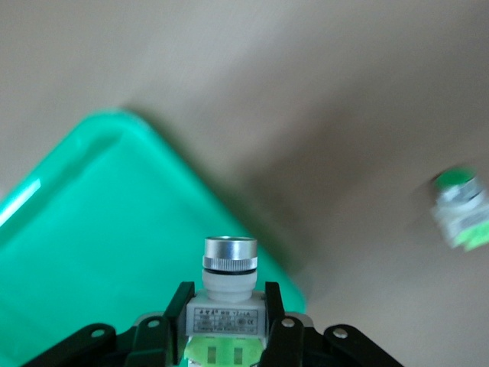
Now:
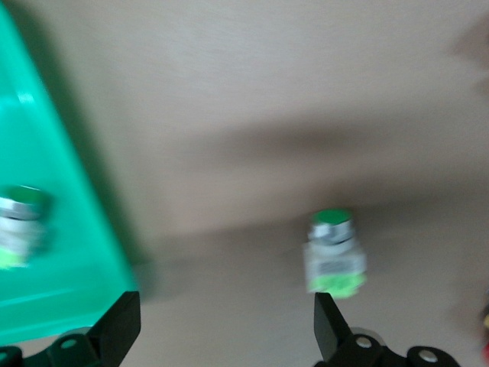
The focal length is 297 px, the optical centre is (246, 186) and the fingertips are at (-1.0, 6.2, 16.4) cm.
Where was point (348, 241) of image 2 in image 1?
[479, 194]
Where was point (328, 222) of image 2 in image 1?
[456, 183]
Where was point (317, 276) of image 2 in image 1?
[460, 232]
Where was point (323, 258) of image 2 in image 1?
[461, 215]
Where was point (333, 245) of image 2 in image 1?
[467, 202]
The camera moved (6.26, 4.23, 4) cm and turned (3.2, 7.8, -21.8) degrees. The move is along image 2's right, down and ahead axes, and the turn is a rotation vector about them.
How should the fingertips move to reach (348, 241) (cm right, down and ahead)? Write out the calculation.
Same point in image 1: (479, 194)
Lens distortion: small
Without the rotation = (479, 194) rotated by (-3.2, -7.8, 21.8) degrees = (402, 281)
Shift in x = 402 - 348 = 54 px
Pixels from centre = 402 - 246 = 156 px
Depth = (focal length · move right - pixels from centre · move ahead) / shift = (297 · 6.26 - 156 · 4) / 54 = (1859.22 - 624) / 54 = 1235.22 / 54 = 22.9 cm
Right of the camera = (x - centre x) · depth / focal length = (348 - 246) · 22.9 / 297 = 7.9 cm
Down from the camera = (y - centre y) · depth / focal length = (241 - 186) · 22.9 / 297 = 4.2 cm
From the fingertips = (right, down, depth) - fingertips = (7.9, 4.2, 22.9) - (-1.0, 6.2, 16.4) = (8.9, -2.0, 6.5) cm
Between the fingers? no
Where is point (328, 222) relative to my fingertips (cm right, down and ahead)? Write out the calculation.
Same point in image 1: (456, 183)
Lens distortion: small
Without the rotation = (456, 183) rotated by (-3.2, -7.8, 21.8) degrees = (387, 264)
Shift in x = 387 - 328 = 59 px
Pixels from centre = 387 - 246 = 141 px
Depth = (focal length · move right - pixels from centre · move ahead) / shift = (297 · 6.26 - 141 · 4) / 59 = (1859.22 - 564) / 59 = 1295.22 / 59 = 22.0 cm
Right of the camera = (x - centre x) · depth / focal length = (328 - 246) · 22.0 / 297 = 6.1 cm
Down from the camera = (y - centre y) · depth / focal length = (222 - 186) · 22.0 / 297 = 2.7 cm
From the fingertips = (right, down, depth) - fingertips = (6.1, 2.7, 22.0) - (-1.0, 6.2, 16.4) = (7.1, -3.5, 5.6) cm
Between the fingers? no
